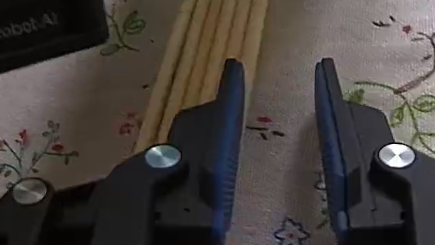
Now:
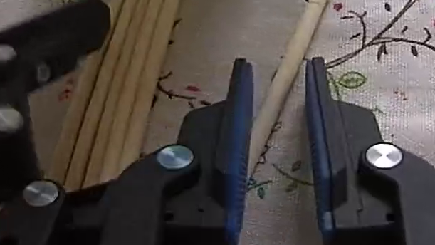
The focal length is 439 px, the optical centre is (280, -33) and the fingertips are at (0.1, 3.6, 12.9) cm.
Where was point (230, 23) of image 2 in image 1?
[299, 50]
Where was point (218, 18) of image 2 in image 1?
[286, 45]
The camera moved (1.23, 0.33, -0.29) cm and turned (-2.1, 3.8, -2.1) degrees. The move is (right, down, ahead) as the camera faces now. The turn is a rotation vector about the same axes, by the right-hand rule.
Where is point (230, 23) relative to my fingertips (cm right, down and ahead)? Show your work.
In image 1: (299, 50)
Lens distortion: small
With the camera's turn undone = (299, 50) rotated by (2.1, -3.8, 2.1) degrees = (267, 34)
Disparity in x = 267 - 230 = 37 px
Pixels from centre = 267 - 280 = -13 px
Depth = (focal length × move right - pixels from centre × move ahead) / disparity = (439 × 1.23 - (-13) × (-0.29)) / 37 = (539.97 - 3.77) / 37 = 536.2 / 37 = 14.5 cm
Right of the camera = (x - centre x) × depth / focal length = (230 - 280) × 14.5 / 439 = -1.7 cm
Down from the camera = (y - centre y) × depth / focal length = (23 - (-33)) × 14.5 / 439 = 1.8 cm
Offset = (right, down, depth) - fingertips = (-1.7, 1.8, 14.5) - (0.1, 3.6, 12.9) = (-1.8, -1.8, 1.6) cm
Between the fingers? no
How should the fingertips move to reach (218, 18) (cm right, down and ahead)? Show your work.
In image 1: (286, 45)
Lens distortion: small
With the camera's turn undone = (286, 45) rotated by (2.1, -3.8, 2.1) degrees = (254, 28)
Disparity in x = 254 - 218 = 36 px
Pixels from centre = 254 - 280 = -26 px
Depth = (focal length × move right - pixels from centre × move ahead) / disparity = (439 × 1.23 - (-26) × (-0.29)) / 36 = (539.97 - 7.54) / 36 = 532.43 / 36 = 14.8 cm
Right of the camera = (x - centre x) × depth / focal length = (218 - 280) × 14.8 / 439 = -2.1 cm
Down from the camera = (y - centre y) × depth / focal length = (18 - (-33)) × 14.8 / 439 = 1.7 cm
Offset = (right, down, depth) - fingertips = (-2.1, 1.7, 14.8) - (0.1, 3.6, 12.9) = (-2.2, -1.9, 1.9) cm
Between the fingers? no
